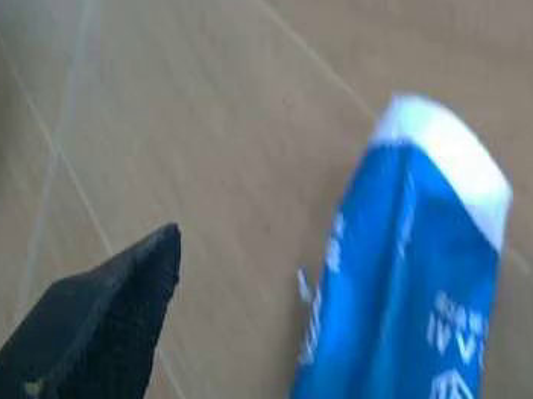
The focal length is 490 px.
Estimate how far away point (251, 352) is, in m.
0.244
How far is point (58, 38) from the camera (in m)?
0.383
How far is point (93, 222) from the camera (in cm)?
31.0
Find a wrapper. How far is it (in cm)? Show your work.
Pixel: (404, 351)
Endpoints: (309, 320), (485, 345)
Apparent size = sqrt((485 - 309)**2 + (345 - 320)**2) = 178 px
True size ~ 6.8 cm
Depth = focal length * true size / apparent size = 490 * 6.8 / 178 = 18.7 cm
